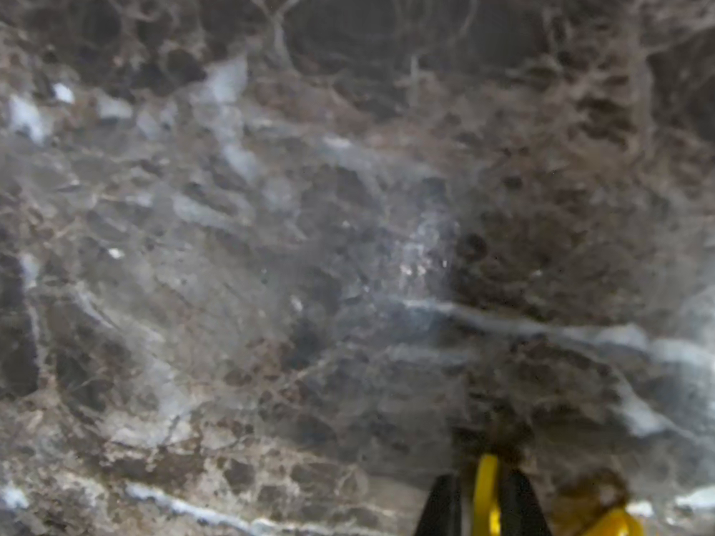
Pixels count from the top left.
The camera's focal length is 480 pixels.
**Question:** So how far away from us is pixel column 430, row 184 in this picture?
**Answer:** 78 millimeters

**Question:** Pixel column 569, row 63 and pixel column 190, row 510: which is further from the camera?
**Answer:** pixel column 190, row 510

**Question:** Pixel column 255, row 164 is it farther from camera than pixel column 656, row 51? Yes or no?
**Answer:** yes

**Question:** What's the depth to pixel column 713, row 32?
**Answer:** 53 millimeters

